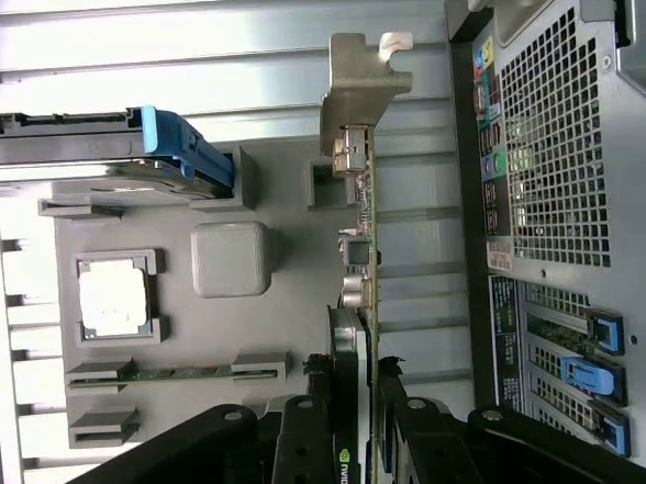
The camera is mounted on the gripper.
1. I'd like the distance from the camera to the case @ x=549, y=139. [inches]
8.3
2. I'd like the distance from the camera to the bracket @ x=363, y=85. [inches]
4.8
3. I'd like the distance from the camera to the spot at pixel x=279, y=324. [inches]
12.1
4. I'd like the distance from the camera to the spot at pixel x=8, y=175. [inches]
6.3
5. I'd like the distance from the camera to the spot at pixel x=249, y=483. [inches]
3.9
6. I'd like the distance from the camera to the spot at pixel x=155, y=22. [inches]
12.2
